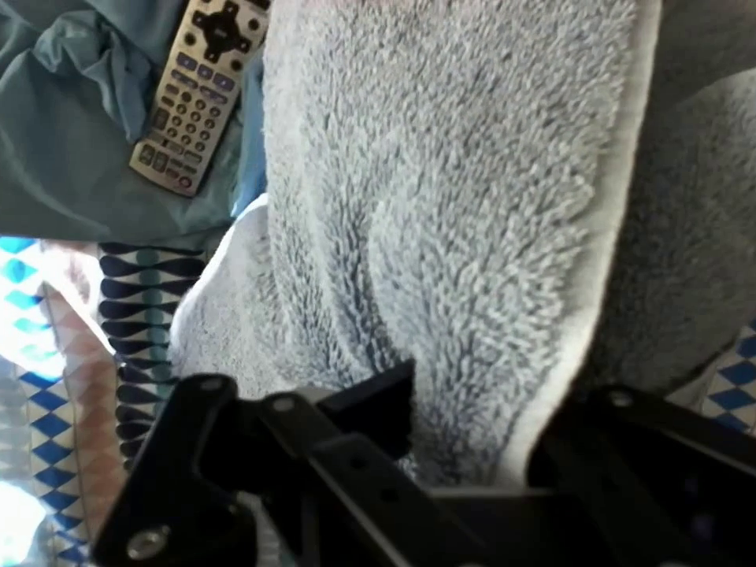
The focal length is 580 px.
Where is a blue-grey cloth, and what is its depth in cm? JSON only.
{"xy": [41, 165], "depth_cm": 40.5}
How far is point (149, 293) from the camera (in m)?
0.50
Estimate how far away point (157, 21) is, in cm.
37.8
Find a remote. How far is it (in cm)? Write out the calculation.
Location: (198, 102)
Endpoints: (162, 73), (237, 103)
Size in the image = √((237 − 162)² + (103 − 73)²) = 81 px
Actual size ≈ 5.4 cm
Distance = focal length × actual size ÷ size in the image = 580 × 5.4 ÷ 81 = 38.7 cm
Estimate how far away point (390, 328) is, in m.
0.14
